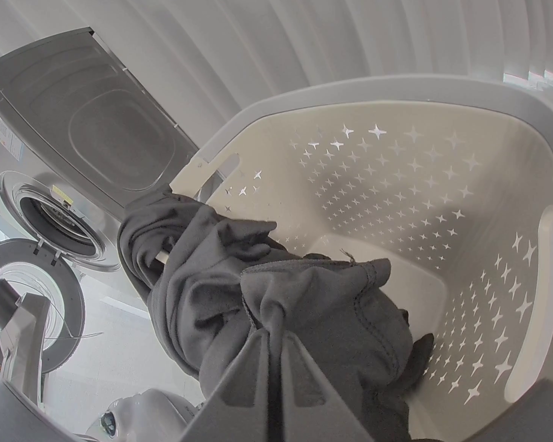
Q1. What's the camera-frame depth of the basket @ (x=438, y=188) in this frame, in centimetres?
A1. 19cm, roughly.

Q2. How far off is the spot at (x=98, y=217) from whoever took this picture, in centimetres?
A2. Roughly 32cm from the viewpoint.

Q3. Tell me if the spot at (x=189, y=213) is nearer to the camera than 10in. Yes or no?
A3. yes

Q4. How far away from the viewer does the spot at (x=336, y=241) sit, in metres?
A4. Its depth is about 0.47m.

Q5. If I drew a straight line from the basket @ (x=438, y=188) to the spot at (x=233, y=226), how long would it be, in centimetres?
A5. Roughly 23cm in a straight line.

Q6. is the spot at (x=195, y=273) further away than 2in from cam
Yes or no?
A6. yes

